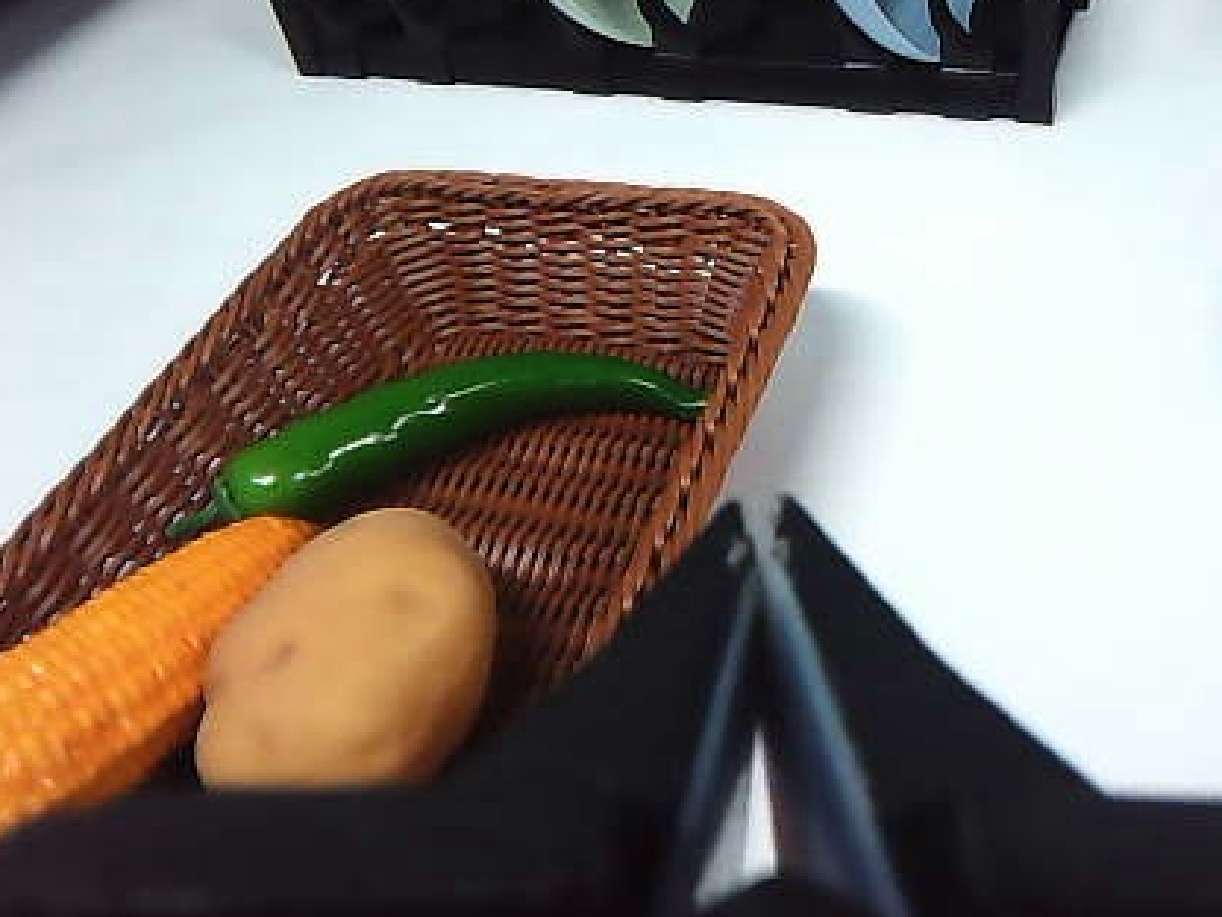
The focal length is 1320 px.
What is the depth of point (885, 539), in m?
0.427
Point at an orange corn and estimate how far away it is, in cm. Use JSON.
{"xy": [74, 700], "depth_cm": 32.7}
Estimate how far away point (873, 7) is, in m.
0.557
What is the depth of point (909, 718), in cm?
8.7
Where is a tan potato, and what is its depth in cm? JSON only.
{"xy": [351, 648], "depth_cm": 33.0}
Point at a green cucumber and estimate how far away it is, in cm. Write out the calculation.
Location: (421, 418)
Endpoints: (212, 486), (655, 370)
Size in the image = √((655 − 212)² + (486 − 370)²) = 458 px
Actual size ≈ 14.5 cm
Depth = focal length × actual size ÷ size in the image = 1320 × 14.5 ÷ 458 = 41.8 cm
